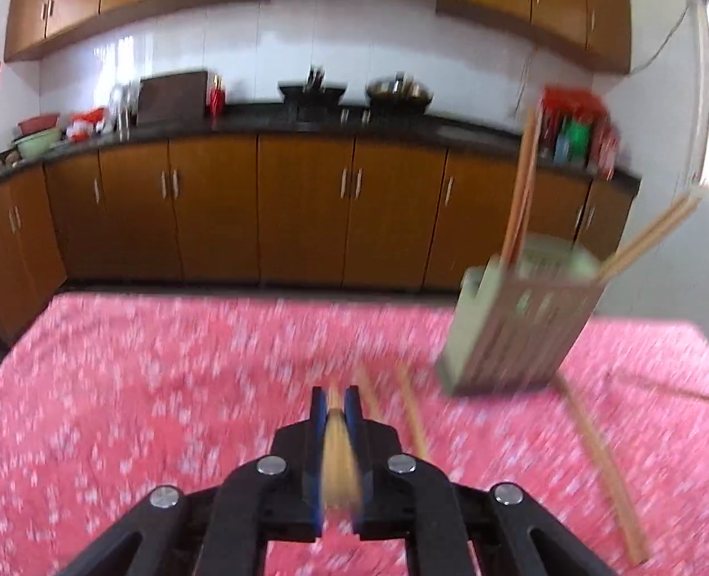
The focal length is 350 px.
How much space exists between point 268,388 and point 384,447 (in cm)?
23.2

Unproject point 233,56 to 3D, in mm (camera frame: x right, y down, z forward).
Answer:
(-628, -1277, 1498)

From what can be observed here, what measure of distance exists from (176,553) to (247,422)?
0.227 meters

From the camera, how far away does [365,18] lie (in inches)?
57.13

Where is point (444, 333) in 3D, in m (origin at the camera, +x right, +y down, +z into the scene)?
(0.107, 0.052, 0.398)

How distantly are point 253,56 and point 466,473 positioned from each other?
1994mm

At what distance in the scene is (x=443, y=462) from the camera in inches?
9.72

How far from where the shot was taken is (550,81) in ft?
5.338

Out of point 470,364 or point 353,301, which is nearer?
point 470,364

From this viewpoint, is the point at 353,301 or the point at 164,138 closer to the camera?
the point at 164,138

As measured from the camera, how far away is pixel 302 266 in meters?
1.550

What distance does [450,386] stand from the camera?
313 mm

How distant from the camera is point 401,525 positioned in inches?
2.50

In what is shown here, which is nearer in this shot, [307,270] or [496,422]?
[496,422]

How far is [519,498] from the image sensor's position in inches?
2.43

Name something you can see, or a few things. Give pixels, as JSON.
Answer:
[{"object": "chopstick", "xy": [338, 467]}]

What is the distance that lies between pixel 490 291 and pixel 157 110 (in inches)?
78.84

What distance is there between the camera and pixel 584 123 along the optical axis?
1.521m
